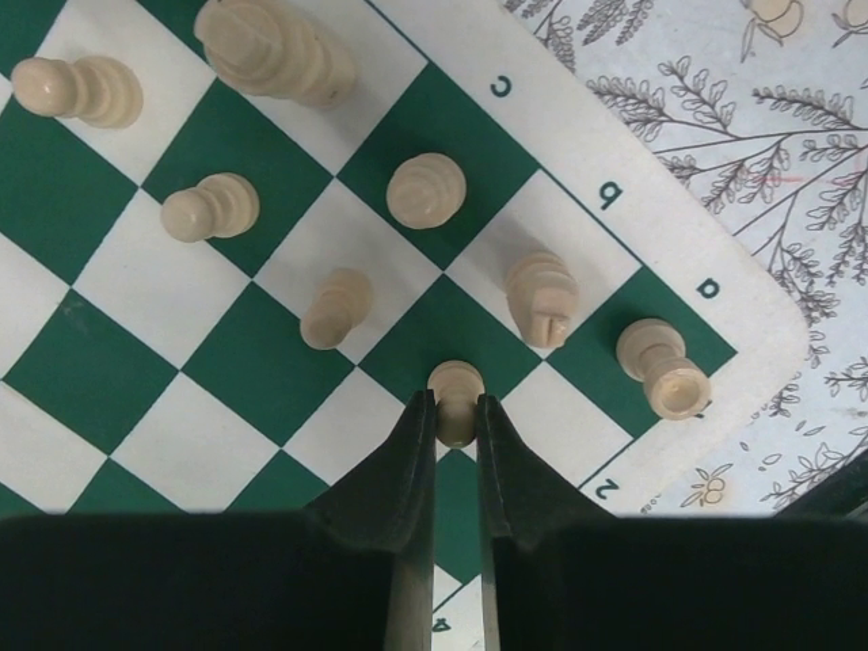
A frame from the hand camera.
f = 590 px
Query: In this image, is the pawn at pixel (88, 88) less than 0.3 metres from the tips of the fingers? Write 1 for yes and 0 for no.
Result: 1
